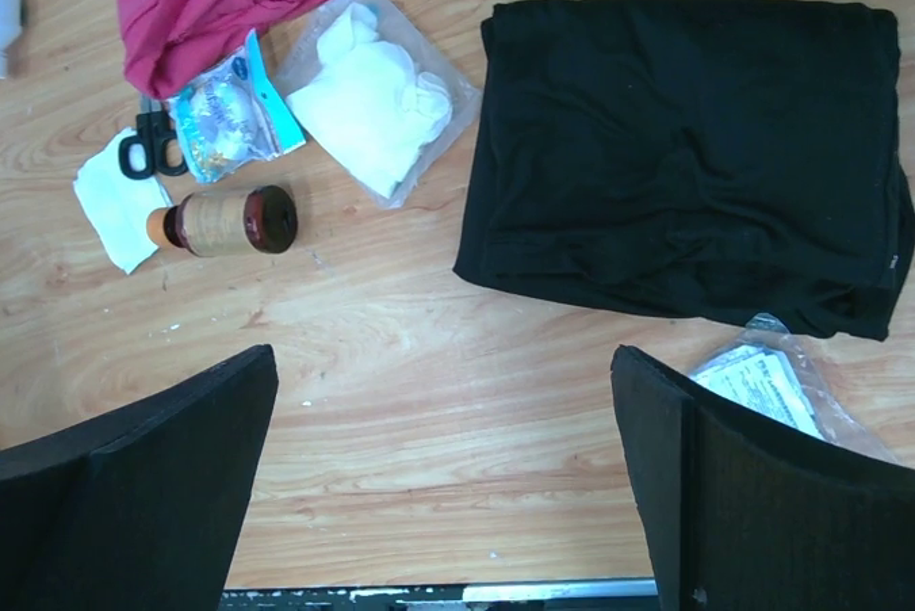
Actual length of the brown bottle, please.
4.1 inches

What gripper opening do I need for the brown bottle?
1.6 inches

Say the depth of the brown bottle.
14.3 inches

